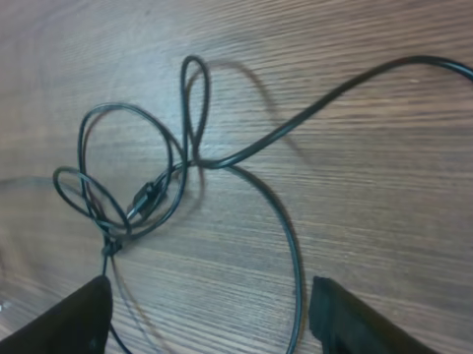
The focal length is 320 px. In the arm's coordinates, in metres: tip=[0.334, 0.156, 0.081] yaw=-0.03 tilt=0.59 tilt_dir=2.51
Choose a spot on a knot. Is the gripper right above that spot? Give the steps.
Knot: pixel (111, 246)
Spot straight below the gripper: (298, 224)
Error right in the picture ~ -0.149 m
Error up in the picture ~ -0.038 m
Picture right, in the arm's axes = (cos(yaw), sin(yaw)) = (cos(-0.03), sin(-0.03)) = (1.000, -0.030)
Picture up, in the arm's axes = (-sin(yaw), cos(yaw)) = (0.030, 1.000)
Move = error right * picture right + error up * picture up = -0.149 * (1.000, -0.030) + (-0.038) * (0.030, 1.000) = (-0.150, -0.034) m
Goal = tip + move = (0.334, 0.156) + (-0.150, -0.034) = (0.184, 0.122) m
Distance to move = sqrt((-0.150)**2 + (-0.034)**2) = 0.154 m
Lined up (within 0.02 m)? 0.154 >= 0.02, so no
